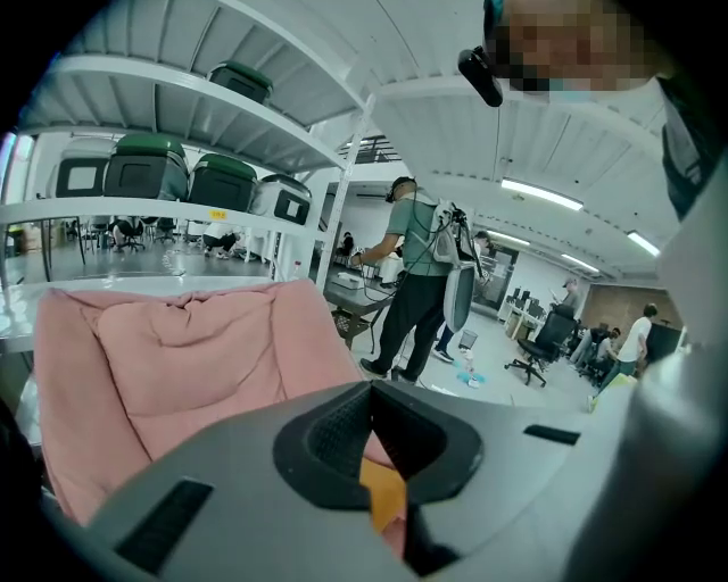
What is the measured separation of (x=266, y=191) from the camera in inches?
27.42

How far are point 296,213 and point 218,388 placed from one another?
0.883 meters

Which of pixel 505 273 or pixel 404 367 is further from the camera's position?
pixel 505 273

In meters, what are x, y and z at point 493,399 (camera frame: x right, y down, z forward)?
(1.276, 1.081, 1.340)

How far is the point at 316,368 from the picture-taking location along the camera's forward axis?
0.374 m

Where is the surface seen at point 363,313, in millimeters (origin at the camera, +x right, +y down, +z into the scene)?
(-21, 128, 1074)

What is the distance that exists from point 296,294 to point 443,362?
6.499 feet

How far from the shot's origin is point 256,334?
34.2 cm

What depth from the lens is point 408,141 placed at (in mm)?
2011

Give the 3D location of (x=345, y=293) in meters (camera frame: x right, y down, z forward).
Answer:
(-0.156, 0.007, 1.237)

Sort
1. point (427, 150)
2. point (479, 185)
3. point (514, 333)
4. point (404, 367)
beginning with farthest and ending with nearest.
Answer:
point (514, 333) > point (479, 185) > point (427, 150) > point (404, 367)

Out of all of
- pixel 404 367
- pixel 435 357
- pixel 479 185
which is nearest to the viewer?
pixel 404 367

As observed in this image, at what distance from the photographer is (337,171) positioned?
4073 mm

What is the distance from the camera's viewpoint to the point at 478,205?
3372 mm

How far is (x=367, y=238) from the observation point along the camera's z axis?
15.776 feet

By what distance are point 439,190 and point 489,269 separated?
344.1 cm

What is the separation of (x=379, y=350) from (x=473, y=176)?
131.44 inches

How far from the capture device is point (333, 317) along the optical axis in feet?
5.211

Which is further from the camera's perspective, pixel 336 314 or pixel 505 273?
pixel 505 273

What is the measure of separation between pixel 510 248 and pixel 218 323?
6.739 meters

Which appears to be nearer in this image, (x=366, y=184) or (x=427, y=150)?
(x=427, y=150)

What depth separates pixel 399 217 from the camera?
1.007 metres

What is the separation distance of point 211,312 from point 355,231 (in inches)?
200.00
